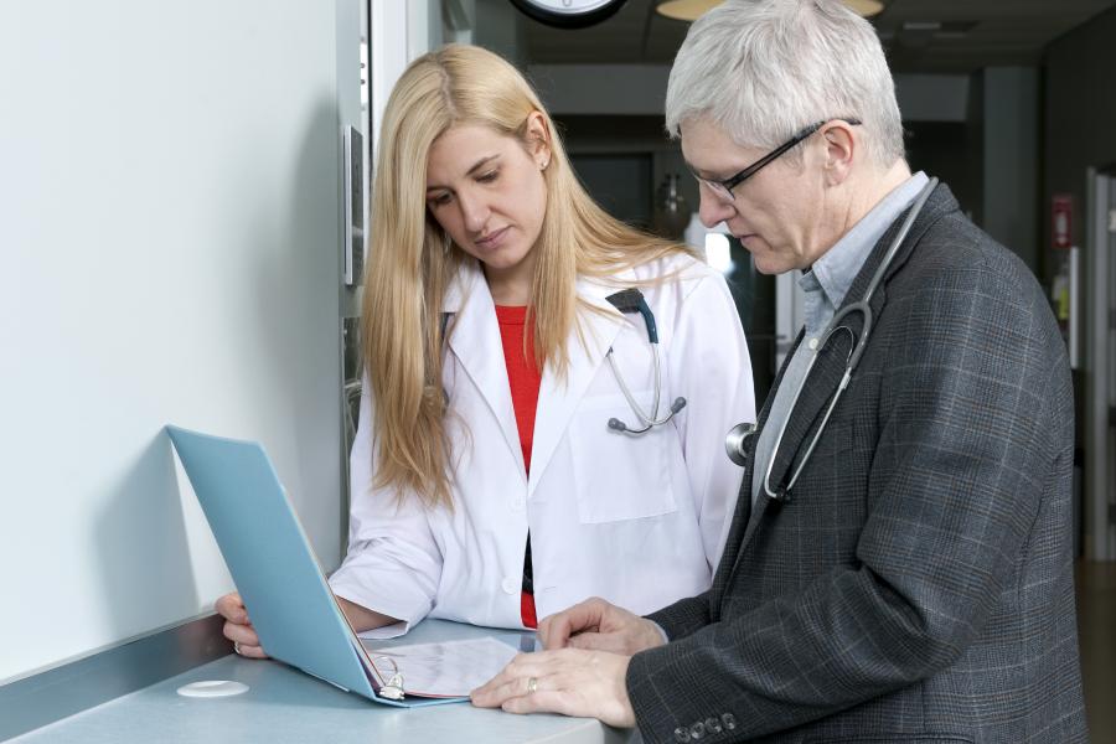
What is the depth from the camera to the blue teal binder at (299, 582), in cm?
129.8
